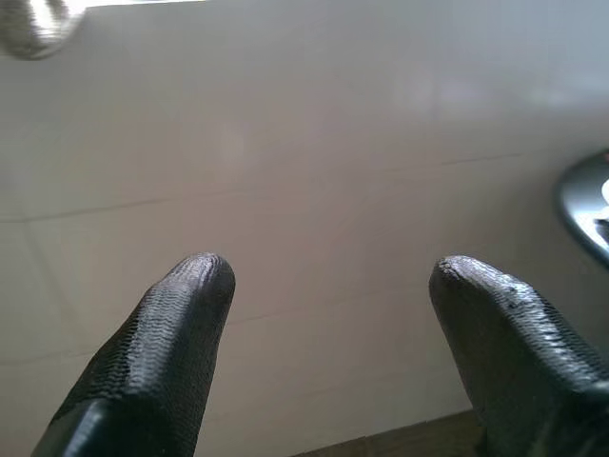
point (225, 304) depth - 9 cm.
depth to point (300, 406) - 81 cm.
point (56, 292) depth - 54 cm.
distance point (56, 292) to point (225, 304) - 56 cm.
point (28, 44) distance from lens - 38 cm.
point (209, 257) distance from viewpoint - 9 cm.
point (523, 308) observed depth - 7 cm.
